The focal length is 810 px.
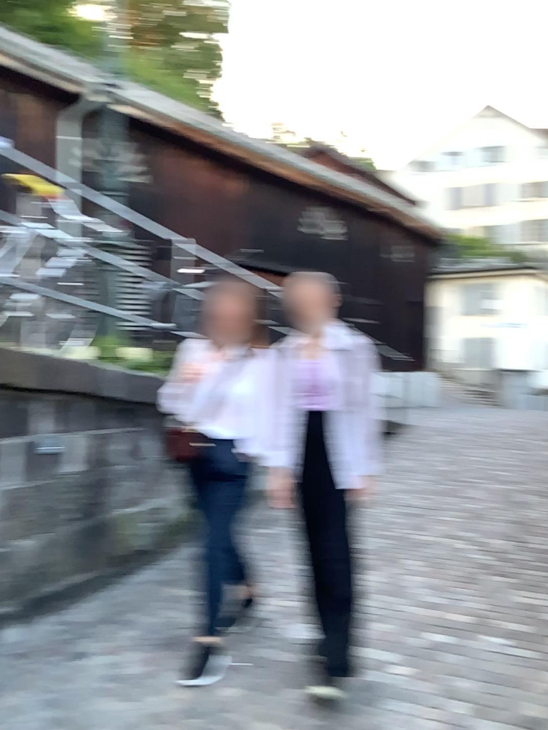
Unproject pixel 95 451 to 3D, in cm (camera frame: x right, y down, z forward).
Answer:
(-99, 47, 447)

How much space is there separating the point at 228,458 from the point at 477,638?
57.9 inches

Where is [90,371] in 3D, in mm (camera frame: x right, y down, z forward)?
(-963, 31, 4276)

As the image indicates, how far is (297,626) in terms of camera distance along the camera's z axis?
393cm

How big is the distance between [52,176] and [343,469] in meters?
2.29

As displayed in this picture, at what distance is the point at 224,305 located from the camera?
3.63 m

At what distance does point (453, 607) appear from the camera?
166 inches

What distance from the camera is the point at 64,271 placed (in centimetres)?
471

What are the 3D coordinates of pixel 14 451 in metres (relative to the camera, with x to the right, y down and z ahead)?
(-1.22, 0.40, 3.81)

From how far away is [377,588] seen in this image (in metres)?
4.53

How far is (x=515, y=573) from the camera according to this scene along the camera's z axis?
15.6ft

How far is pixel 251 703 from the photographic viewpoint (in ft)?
10.3

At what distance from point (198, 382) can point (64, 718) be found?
4.77 ft

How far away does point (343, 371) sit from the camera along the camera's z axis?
344 centimetres

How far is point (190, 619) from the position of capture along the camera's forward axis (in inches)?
158
